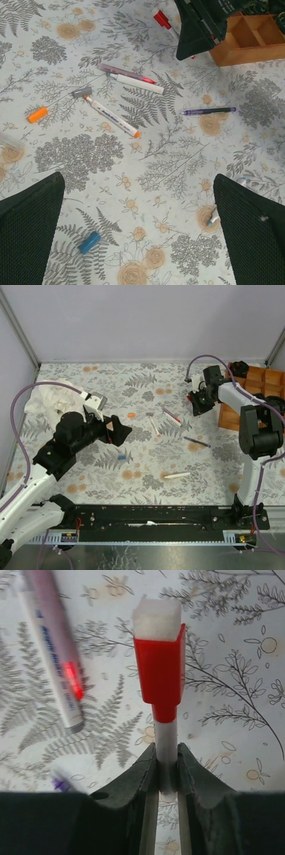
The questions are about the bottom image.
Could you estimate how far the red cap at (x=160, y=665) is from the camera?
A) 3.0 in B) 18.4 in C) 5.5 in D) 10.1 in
A
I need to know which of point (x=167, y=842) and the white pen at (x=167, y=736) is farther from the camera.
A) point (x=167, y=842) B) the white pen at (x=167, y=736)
A
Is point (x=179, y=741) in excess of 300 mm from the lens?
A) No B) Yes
A
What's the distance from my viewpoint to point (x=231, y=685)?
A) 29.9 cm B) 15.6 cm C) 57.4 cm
B
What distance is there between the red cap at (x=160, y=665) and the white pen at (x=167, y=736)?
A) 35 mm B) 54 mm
A
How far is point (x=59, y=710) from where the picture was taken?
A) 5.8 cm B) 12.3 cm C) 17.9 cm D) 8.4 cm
C
